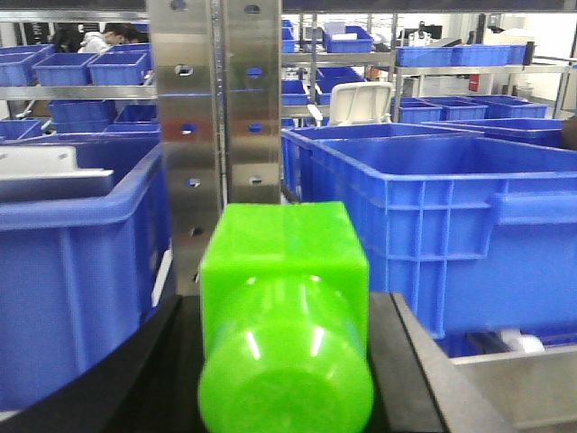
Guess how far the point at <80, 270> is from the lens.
31.8 cm
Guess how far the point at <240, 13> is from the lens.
34.9 cm
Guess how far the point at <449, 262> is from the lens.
40.7 cm
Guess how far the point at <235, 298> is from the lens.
8.2 cm
